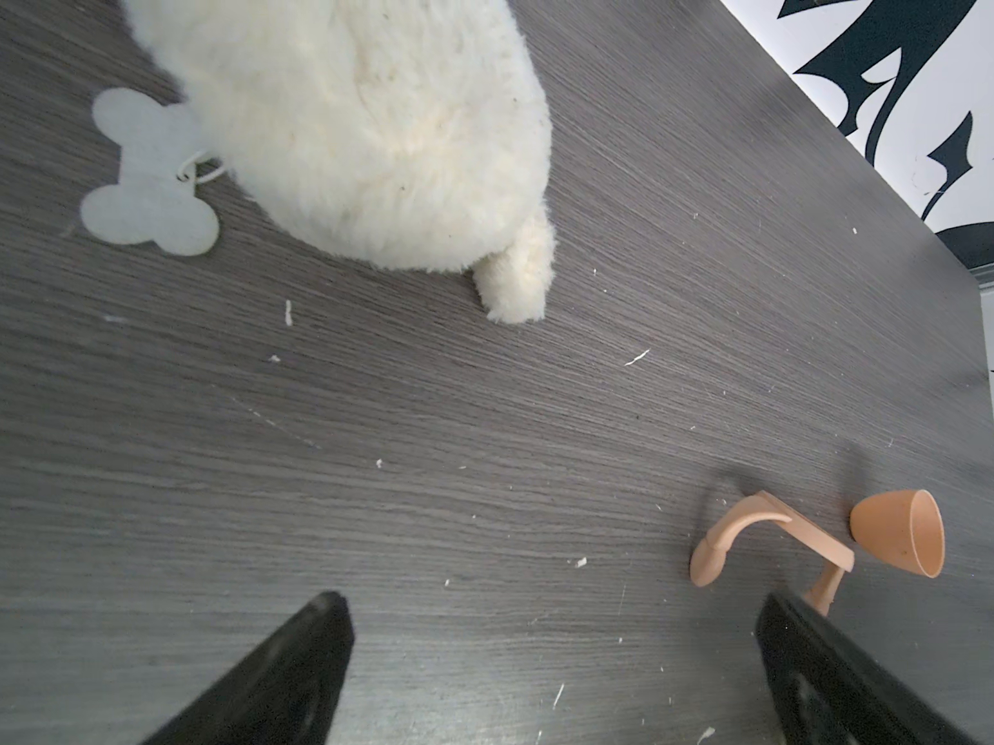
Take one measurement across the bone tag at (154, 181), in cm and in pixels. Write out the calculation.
Actual span: about 5.0 cm
Edge pixels: (147, 242), (163, 105)
Apparent span = sqrt((163 - 147)^2 + (242 - 105)^2) = 138 px
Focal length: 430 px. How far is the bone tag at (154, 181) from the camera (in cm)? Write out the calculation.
Distance from the camera = focal length * actual span / apparent span = 430 * 5.0 / 138 = 15.6 cm
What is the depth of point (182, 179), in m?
0.16
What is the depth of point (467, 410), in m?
0.21
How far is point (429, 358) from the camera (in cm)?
20.0
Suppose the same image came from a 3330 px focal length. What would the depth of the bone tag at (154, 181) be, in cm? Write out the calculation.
Distance from the camera = focal length * actual span / apparent span = 3330 * 5.0 / 138 = 120.7 cm
